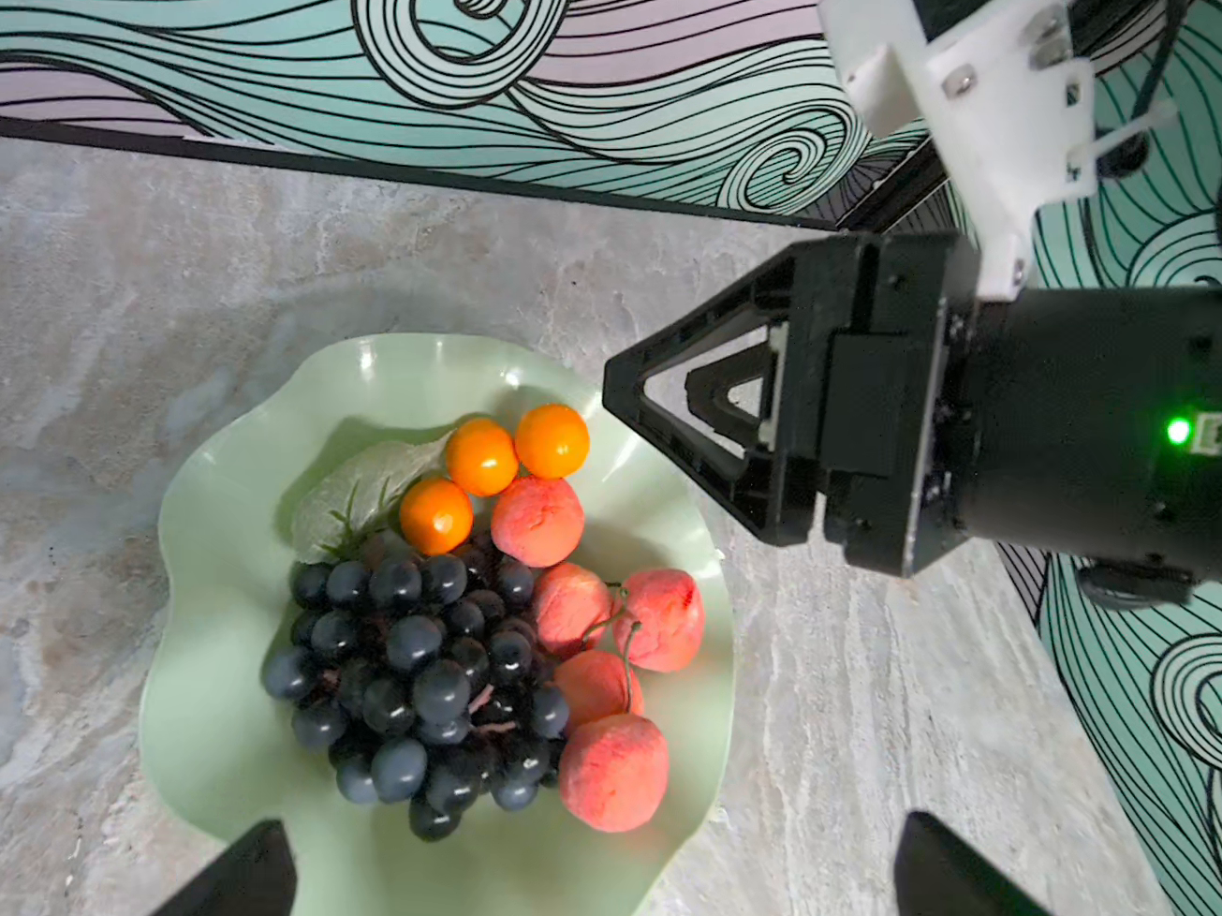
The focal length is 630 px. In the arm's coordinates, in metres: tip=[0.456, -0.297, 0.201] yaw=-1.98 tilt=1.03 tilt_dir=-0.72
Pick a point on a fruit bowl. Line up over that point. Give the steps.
Fruit bowl: pixel (520, 894)
Where the gripper would land: (377, 847)
Offset right in the image ≈ 0.049 m
Offset up in the image ≈ -0.014 m
Image right, in the arm's axes = (cos(yaw), sin(yaw)) = (cos(-1.98), sin(-1.98)) = (-0.398, -0.917)
Image up, in the arm's axes = (-sin(yaw), cos(yaw)) = (0.917, -0.398)
Move = offset right * image right + offset up * image up = 0.049 * (-0.398, -0.917) + (-0.014) * (0.917, -0.398) = (-0.032, -0.039) m
Target = tip + move = (0.456, -0.297) + (-0.032, -0.039) = (0.424, -0.336) m
Length of the move = sqrt((-0.032)^2 + (-0.039)^2) = 0.050 m
Lined up to begin with (within 0.02 m)? 0.050 >= 0.02, so no
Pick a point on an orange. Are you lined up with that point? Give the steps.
Orange: pixel (551, 430)
Where the gripper would land: (377, 847)
Offset right in the image ≈ 0.042 m
Offset up in the image ≈ 0.148 m
Image right, in the arm's axes = (cos(yaw), sin(yaw)) = (cos(-1.98), sin(-1.98)) = (-0.398, -0.917)
Image up, in the arm's axes = (-sin(yaw), cos(yaw)) = (0.917, -0.398)
Move = offset right * image right + offset up * image up = 0.042 * (-0.398, -0.917) + 0.148 * (0.917, -0.398) = (0.119, -0.097) m
Target = tip + move = (0.456, -0.297) + (0.119, -0.097) = (0.575, -0.394) m
Length of the move = sqrt(0.119^2 + (-0.097)^2) = 0.154 m
Lined up (within 0.02 m)? 0.154 >= 0.02, so no
